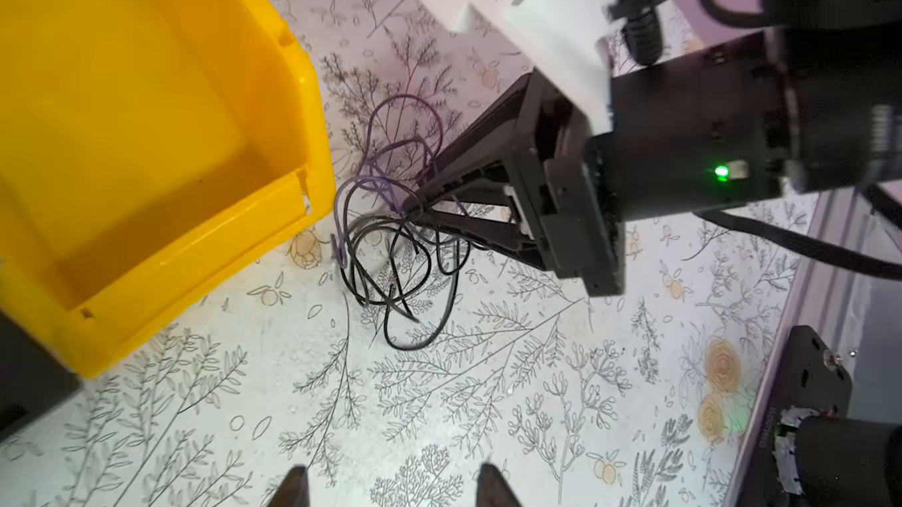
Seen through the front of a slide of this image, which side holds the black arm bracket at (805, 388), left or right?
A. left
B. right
B.
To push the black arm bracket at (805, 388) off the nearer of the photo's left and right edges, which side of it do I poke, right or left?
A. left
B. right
A.
